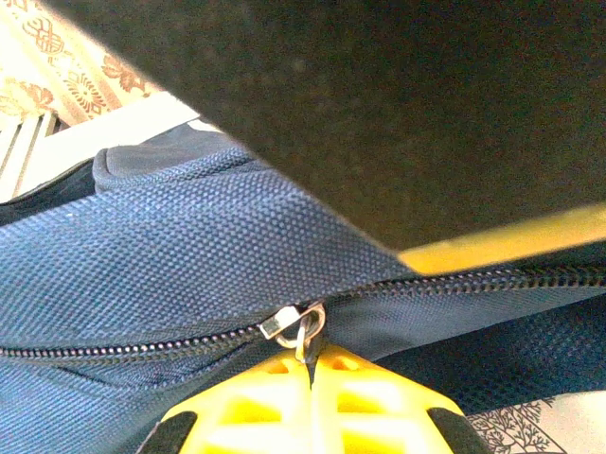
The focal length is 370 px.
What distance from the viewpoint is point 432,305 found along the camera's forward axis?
0.093 m

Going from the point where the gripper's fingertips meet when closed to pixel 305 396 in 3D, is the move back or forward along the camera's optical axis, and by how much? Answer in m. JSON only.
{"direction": "back", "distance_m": 0.025}

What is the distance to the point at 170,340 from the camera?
0.247 feet

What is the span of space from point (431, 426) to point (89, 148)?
0.453 m

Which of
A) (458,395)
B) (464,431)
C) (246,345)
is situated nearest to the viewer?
(464,431)

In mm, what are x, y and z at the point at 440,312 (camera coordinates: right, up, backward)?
(35, -22, -95)

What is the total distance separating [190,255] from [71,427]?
0.062 metres

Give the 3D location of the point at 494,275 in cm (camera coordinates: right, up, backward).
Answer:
(3.9, -1.0, -7.5)

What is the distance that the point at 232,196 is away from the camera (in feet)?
0.206

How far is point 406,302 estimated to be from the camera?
0.091 metres

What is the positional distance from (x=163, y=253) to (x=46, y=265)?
0.071 feet

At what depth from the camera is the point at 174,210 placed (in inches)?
2.46

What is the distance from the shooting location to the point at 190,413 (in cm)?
6.2

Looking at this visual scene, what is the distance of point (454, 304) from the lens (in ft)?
0.301

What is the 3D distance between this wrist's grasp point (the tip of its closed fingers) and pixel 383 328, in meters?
0.022

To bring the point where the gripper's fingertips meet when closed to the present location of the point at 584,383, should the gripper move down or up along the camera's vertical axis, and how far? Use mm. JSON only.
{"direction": "down", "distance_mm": 33}

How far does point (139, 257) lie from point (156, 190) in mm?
12

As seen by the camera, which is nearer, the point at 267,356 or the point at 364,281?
the point at 364,281

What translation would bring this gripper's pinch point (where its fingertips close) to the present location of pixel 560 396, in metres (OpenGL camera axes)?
(0.111, -0.040, -0.069)

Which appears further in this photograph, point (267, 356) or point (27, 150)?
point (27, 150)

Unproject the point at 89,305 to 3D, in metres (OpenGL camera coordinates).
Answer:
(-0.040, -0.014, -0.067)

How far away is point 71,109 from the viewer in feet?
1.649

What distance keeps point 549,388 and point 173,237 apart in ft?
0.574

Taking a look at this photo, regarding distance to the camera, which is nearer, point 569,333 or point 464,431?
point 464,431

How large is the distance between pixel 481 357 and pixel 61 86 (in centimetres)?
56.5

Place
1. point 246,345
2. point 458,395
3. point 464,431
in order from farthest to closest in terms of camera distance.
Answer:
point 458,395
point 246,345
point 464,431

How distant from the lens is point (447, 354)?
0.538 ft
